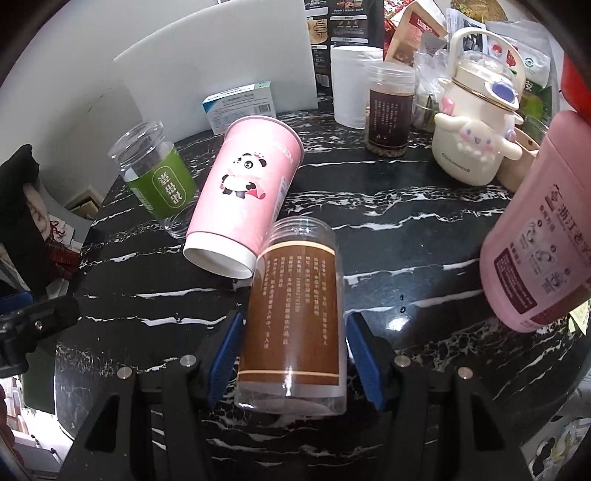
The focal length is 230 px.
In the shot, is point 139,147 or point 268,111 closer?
point 139,147

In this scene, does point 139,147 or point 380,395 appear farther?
point 139,147

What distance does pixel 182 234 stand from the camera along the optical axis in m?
0.225

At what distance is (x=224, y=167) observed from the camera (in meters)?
0.170

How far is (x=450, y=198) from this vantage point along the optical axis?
21.1cm

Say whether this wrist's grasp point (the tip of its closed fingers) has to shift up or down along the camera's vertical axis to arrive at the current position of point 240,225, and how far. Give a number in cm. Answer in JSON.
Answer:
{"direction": "up", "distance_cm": 5.7}

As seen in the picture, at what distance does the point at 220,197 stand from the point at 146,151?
80mm

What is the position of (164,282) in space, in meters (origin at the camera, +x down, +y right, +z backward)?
(0.028, -0.133, -0.207)

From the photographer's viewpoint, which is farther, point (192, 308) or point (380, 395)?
point (192, 308)

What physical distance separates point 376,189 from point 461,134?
0.388 ft

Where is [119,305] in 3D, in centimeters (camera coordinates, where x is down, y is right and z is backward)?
(5.8, -20.2, -20.2)

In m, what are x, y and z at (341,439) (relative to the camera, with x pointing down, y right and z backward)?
(0.128, 0.034, -0.118)

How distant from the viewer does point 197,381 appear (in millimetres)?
66

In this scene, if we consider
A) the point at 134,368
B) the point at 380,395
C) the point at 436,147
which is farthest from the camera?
the point at 436,147

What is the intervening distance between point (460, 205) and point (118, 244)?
446 mm

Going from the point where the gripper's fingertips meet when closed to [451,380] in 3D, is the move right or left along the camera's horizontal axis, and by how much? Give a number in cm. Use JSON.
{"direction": "right", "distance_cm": 5.9}

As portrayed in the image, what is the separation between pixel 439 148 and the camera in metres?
0.211

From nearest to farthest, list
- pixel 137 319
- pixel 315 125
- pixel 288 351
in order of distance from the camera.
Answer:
pixel 288 351
pixel 137 319
pixel 315 125

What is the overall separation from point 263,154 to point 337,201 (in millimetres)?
91

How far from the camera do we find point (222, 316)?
0.181m

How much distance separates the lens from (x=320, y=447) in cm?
11.7

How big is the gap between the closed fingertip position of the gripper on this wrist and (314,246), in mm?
43

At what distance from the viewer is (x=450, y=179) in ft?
0.742

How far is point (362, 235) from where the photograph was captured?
20.2 centimetres

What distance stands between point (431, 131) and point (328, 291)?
13.39 inches

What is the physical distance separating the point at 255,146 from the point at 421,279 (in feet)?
0.601

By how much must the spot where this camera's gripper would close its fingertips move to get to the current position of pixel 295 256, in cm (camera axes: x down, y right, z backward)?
(-3.6, 0.0, -0.1)
